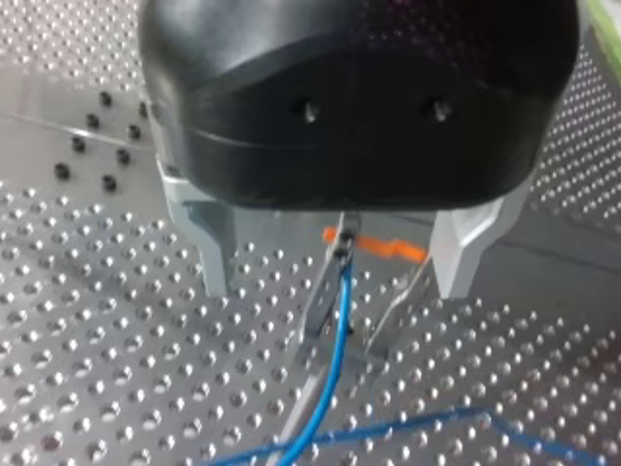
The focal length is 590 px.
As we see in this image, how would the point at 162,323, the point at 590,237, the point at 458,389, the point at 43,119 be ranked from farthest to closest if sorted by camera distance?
1. the point at 590,237
2. the point at 43,119
3. the point at 458,389
4. the point at 162,323

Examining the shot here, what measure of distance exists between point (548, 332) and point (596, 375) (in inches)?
1.53

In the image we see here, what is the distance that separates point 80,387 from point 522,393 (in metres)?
0.252

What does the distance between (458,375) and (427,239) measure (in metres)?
0.116

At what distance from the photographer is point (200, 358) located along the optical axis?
316 millimetres

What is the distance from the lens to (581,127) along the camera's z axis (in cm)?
63.7

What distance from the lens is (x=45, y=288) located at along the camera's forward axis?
12.54 inches

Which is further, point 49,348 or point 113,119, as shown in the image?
point 113,119

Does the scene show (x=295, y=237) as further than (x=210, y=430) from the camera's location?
Yes

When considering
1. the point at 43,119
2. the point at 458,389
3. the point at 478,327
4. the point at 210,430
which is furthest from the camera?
the point at 43,119

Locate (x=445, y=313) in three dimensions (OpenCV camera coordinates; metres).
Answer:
(0.088, 0.053, 0.389)

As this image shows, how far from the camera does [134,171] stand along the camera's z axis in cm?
40.4

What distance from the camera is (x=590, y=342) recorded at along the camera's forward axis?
0.408 m

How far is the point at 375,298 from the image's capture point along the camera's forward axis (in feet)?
1.251

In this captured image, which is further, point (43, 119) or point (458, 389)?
point (43, 119)

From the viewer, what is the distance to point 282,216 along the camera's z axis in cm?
41.2

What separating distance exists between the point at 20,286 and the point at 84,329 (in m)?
0.044

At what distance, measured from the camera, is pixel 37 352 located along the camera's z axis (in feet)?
0.953

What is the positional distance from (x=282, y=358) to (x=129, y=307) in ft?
0.295

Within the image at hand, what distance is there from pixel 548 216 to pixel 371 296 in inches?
8.12

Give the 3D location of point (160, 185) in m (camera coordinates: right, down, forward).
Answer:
(-0.103, -0.032, 0.400)

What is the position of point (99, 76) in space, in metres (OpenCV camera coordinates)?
(-0.168, -0.124, 0.469)

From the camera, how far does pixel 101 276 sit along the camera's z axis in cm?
33.4
